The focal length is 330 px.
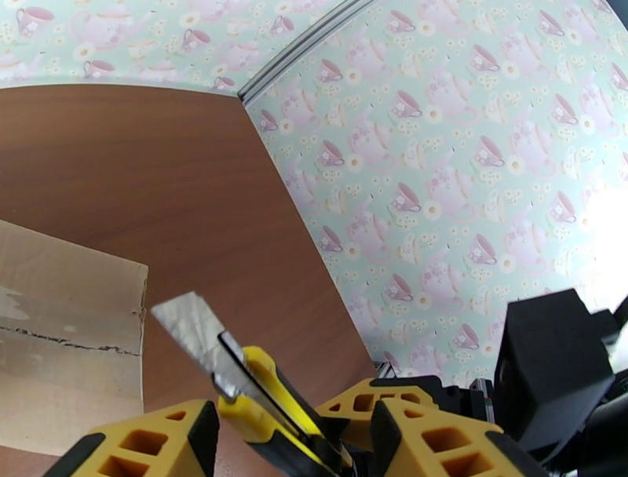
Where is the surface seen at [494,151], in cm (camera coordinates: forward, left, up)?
(51.9, -37.3, 18.0)

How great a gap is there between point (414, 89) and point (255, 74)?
14.79 inches

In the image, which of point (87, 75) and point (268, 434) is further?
point (87, 75)

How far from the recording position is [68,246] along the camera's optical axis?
175 millimetres

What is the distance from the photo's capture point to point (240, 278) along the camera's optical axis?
49.8 cm

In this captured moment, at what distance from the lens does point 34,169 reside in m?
0.30

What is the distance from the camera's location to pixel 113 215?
1.223 feet

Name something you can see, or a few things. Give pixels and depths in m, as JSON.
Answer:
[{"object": "knife", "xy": [263, 388], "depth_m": 0.098}]

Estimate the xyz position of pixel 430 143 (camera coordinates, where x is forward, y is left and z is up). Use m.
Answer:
(0.584, -0.259, 0.203)

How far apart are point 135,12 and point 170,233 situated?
1.177ft

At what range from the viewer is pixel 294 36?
24.68 inches

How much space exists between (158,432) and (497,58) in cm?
71.2

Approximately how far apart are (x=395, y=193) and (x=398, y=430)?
62.3 centimetres

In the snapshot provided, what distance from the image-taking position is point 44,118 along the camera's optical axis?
322mm

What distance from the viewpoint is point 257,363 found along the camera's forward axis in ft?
0.33

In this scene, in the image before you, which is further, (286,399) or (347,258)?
(347,258)

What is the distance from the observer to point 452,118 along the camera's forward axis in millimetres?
549

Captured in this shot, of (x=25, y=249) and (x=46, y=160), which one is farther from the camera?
(x=46, y=160)
